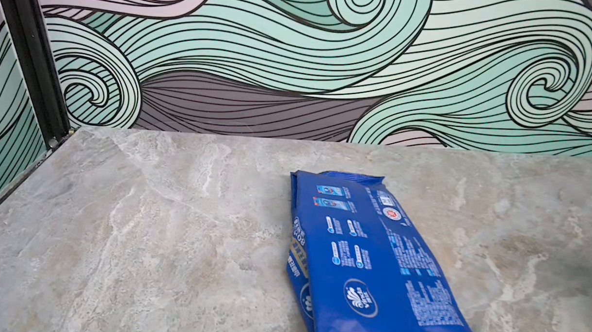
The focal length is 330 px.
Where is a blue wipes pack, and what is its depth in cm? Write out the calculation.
Pixel: (372, 291)
Opposite edges: (299, 302), (441, 271)
Size in the image = sqrt((441 - 299)**2 + (302 - 271)**2) = 145 px
Physical size ~ 11.1 cm
Depth = focal length * physical size / size in the image = 330 * 11.1 / 145 = 25.3 cm
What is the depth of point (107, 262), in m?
0.280
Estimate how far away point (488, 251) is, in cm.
31.2
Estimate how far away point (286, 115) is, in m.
0.501
